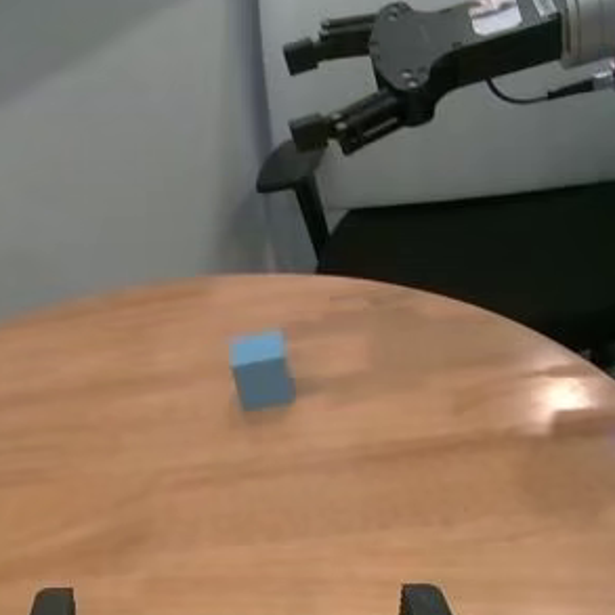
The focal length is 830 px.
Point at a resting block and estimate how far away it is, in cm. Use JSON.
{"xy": [259, 355], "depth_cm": 44.8}
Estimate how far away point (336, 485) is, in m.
0.390
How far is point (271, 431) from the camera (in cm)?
43.9
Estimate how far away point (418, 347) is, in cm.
47.2
